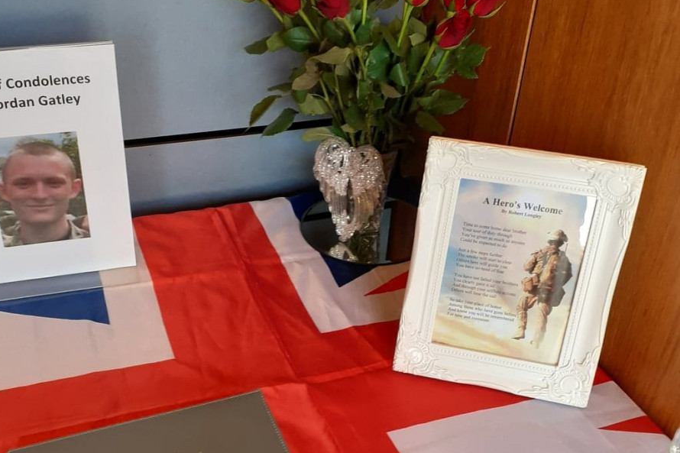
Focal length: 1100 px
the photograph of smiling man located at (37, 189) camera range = 127.3 centimetres
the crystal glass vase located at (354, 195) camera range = 133.8 centimetres
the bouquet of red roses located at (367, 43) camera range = 125.2 centimetres
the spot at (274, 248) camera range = 139.6 centimetres
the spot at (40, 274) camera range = 132.1 centimetres
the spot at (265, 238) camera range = 141.4 centimetres
